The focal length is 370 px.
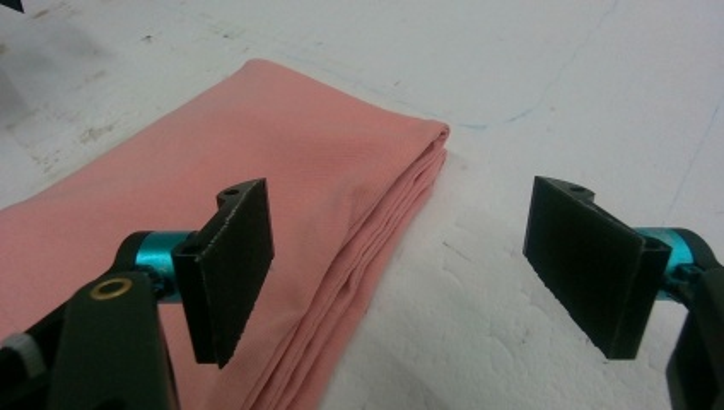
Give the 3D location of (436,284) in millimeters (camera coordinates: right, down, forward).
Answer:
(29, 31, 146)

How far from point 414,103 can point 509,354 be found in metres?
0.139

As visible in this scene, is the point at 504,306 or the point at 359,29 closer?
the point at 504,306

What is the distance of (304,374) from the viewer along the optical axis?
0.428 feet

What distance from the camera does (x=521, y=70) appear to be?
0.215 m

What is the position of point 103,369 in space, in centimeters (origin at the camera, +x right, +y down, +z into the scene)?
(-3.3, 2.1, 4.7)

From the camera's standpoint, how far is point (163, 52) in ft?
0.948

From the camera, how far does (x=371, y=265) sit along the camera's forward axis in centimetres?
15.5

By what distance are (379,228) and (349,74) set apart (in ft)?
0.395

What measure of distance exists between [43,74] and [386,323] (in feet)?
1.123

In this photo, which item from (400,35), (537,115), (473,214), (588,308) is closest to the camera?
(588,308)

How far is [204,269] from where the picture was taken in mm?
66

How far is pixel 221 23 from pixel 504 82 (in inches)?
9.12

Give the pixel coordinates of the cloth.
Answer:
[171,212]

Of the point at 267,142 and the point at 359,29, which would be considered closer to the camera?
the point at 267,142

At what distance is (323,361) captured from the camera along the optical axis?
134 millimetres

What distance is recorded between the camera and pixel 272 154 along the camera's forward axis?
0.193 m

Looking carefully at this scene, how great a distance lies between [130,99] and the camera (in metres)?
0.255
